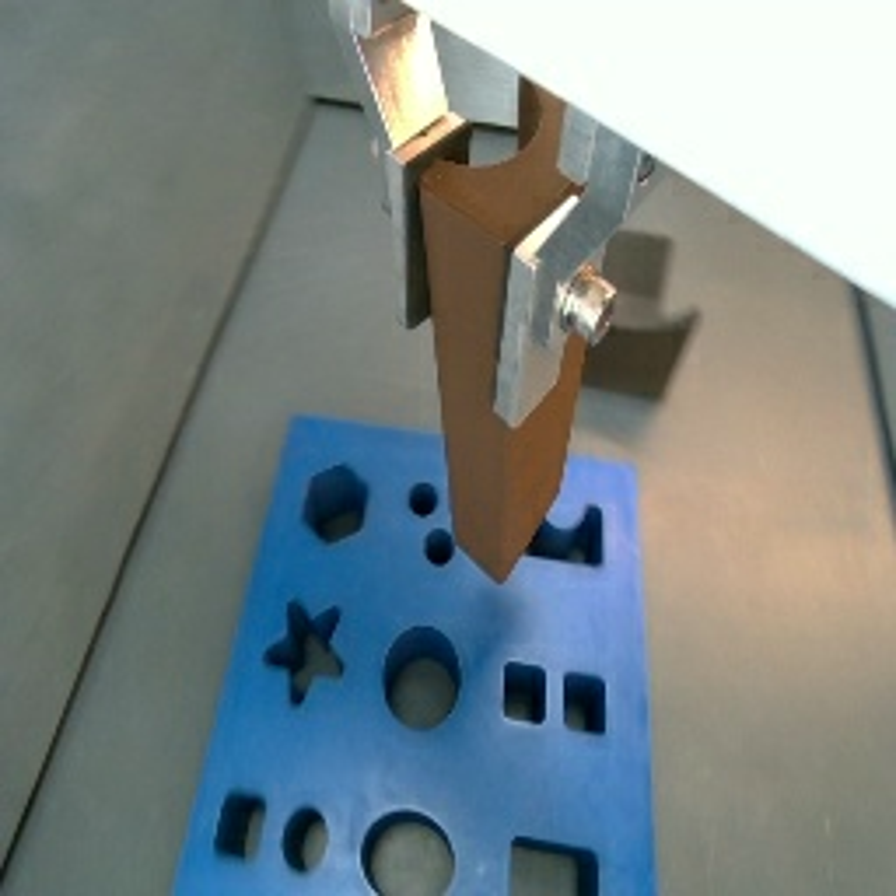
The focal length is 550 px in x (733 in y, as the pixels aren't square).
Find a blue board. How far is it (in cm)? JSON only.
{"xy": [544, 747], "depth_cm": 28.5}
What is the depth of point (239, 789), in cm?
27.7
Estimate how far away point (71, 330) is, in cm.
36.4
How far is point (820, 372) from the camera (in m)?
0.44
